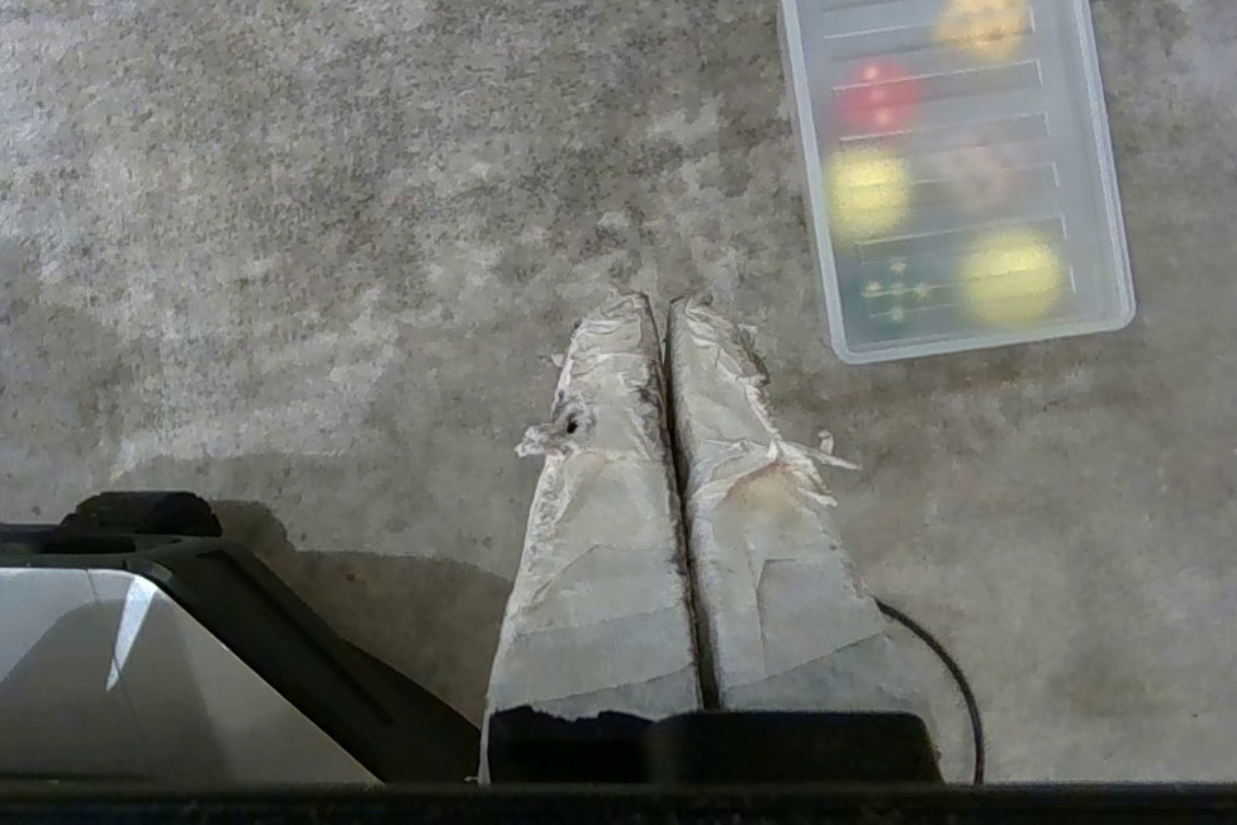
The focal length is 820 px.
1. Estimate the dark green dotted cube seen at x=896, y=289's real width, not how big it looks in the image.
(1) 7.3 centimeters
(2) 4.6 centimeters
2
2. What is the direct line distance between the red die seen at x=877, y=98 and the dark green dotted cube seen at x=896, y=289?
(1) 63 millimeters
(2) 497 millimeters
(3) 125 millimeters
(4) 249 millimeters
3
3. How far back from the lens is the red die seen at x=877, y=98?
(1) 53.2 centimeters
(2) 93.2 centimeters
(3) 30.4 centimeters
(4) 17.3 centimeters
1
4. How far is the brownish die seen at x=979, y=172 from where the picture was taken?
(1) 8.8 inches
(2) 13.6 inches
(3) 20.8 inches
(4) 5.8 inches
3
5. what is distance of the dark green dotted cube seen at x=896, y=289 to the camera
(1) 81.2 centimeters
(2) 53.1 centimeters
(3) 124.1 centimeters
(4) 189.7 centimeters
2
